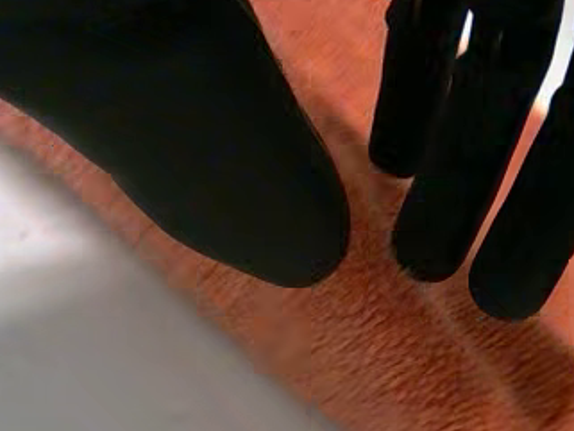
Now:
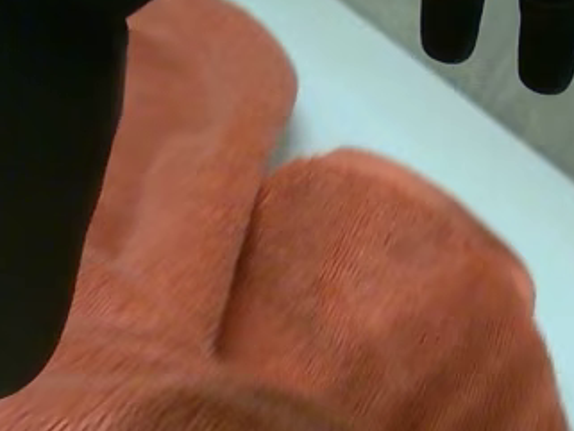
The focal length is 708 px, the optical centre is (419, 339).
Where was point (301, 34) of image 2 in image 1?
out of view
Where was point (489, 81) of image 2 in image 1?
out of view
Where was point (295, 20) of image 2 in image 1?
out of view
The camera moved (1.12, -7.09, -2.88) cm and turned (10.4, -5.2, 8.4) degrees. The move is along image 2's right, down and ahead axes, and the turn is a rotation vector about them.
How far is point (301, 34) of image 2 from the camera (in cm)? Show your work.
Match in image 1: out of view, so can't triangulate
Depth by eye ≈ 60.7 cm
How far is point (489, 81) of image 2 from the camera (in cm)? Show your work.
Match in image 1: out of view, so can't triangulate
Depth by eye ≈ 67.1 cm
